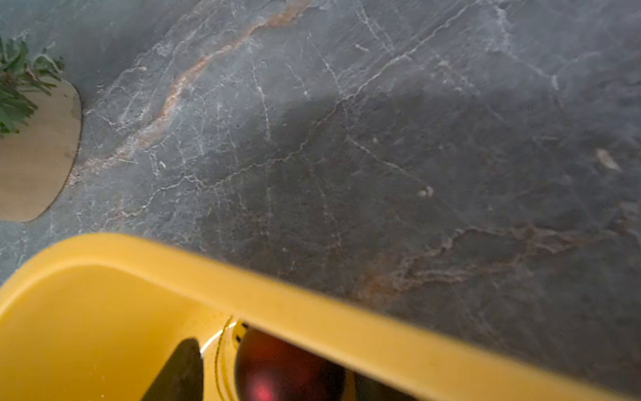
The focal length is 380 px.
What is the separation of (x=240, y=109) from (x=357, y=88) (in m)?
0.048

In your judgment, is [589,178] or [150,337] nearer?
[589,178]

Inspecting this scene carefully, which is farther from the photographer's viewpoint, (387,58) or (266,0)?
(266,0)

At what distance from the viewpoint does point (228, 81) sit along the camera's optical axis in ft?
0.492

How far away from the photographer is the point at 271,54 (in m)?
0.143

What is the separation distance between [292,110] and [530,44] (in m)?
0.074

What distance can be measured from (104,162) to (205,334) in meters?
0.099

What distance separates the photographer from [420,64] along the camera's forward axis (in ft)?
0.390

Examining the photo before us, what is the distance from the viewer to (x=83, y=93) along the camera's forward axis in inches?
7.55

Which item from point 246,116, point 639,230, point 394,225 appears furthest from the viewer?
point 246,116

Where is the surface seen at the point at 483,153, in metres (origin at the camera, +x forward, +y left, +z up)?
(0.108, -0.044, 0.013)

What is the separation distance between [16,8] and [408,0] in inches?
11.39

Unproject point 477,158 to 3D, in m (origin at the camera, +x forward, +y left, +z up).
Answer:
(0.109, -0.042, 0.011)

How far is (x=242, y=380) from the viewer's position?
0.104 m

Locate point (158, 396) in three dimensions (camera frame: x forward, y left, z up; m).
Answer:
(0.071, 0.030, -0.032)

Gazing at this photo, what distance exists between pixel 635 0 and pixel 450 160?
5.7 centimetres

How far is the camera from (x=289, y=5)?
5.62 inches

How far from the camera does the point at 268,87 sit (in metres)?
0.141

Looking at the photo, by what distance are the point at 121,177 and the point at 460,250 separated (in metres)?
0.144

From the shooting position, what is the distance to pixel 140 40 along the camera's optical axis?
178 mm

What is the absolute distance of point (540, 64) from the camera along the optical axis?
105 mm

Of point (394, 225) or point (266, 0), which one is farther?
point (266, 0)

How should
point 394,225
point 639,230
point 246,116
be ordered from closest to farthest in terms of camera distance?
point 639,230 < point 394,225 < point 246,116
